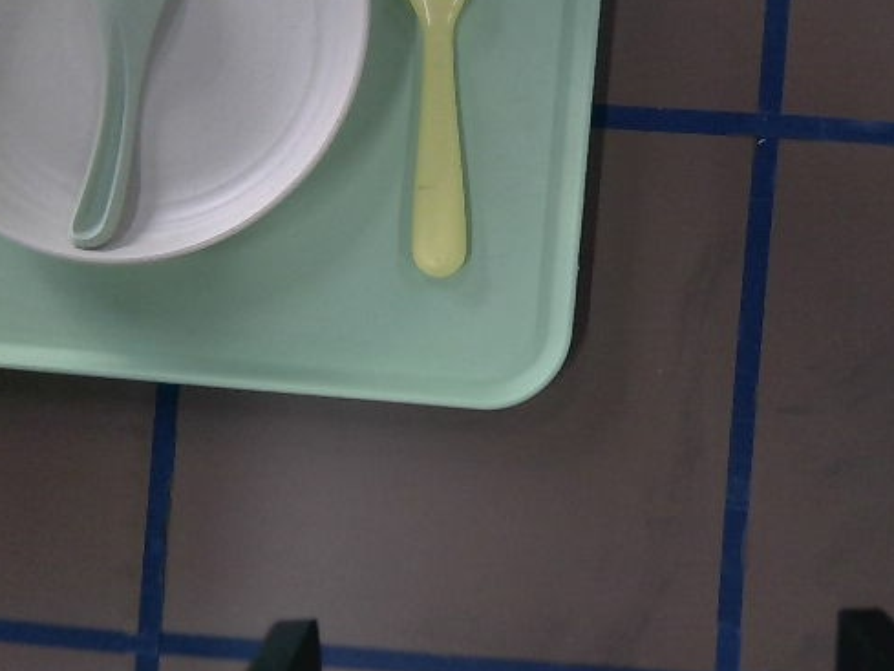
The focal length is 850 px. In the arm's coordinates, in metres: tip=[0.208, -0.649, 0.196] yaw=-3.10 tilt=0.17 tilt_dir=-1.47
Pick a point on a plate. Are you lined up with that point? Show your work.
Plate: pixel (271, 52)
Where the gripper would land: (549, 497)
Gap right in the image ≈ -0.110 m
Gap up in the image ≈ 0.186 m
Image right, in the arm's axes = (cos(yaw), sin(yaw)) = (cos(-3.10), sin(-3.10)) = (-0.999, -0.042)
Image up, in the arm's axes = (-sin(yaw), cos(yaw)) = (0.042, -0.999)
Move = gap right × image right + gap up × image up = -0.110 × (-0.999, -0.042) + 0.186 × (0.042, -0.999) = (0.118, -0.181) m
Target = tip + move = (0.208, -0.649) + (0.118, -0.181) = (0.326, -0.830) m
Length of the move = √(0.118² + (-0.181)²) = 0.216 m
Lined up (within 0.02 m)? 0.216 ≥ 0.02, so no
